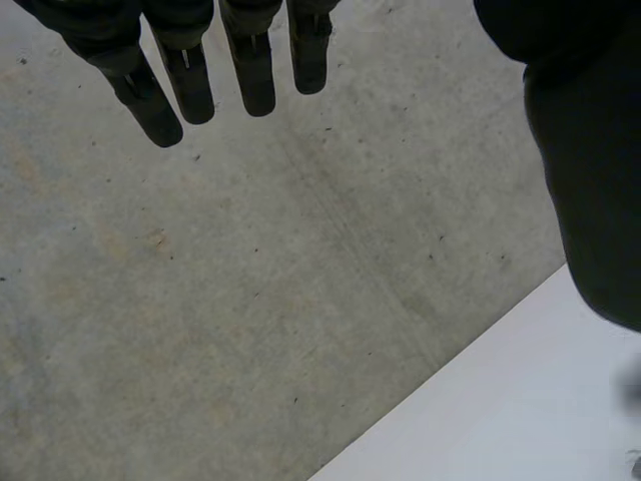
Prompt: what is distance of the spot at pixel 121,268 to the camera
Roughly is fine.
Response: Looks like 0.56 m.

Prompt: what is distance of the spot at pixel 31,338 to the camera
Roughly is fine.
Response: Looks like 0.52 m.

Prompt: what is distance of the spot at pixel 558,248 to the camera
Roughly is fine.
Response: Looks like 0.71 m.

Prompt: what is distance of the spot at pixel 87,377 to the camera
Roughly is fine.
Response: Looks like 0.53 m.

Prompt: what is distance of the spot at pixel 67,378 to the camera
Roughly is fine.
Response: Looks like 0.52 m.

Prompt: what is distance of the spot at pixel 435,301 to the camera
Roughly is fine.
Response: Looks like 0.64 m.

